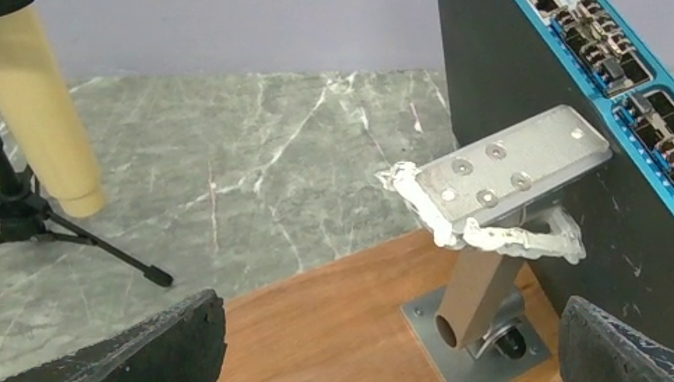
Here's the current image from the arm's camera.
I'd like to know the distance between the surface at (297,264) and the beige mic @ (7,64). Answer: About 299 mm
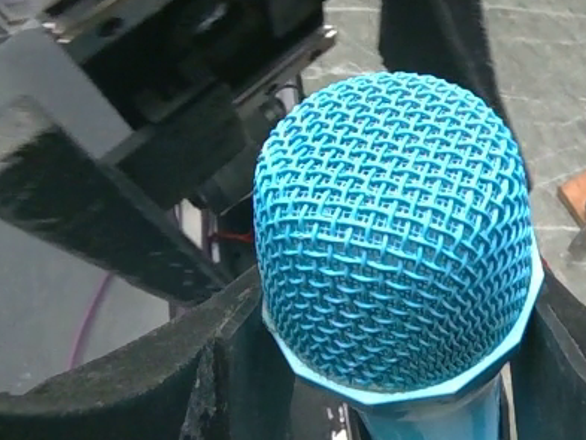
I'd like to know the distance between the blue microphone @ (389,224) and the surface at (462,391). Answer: About 31 mm
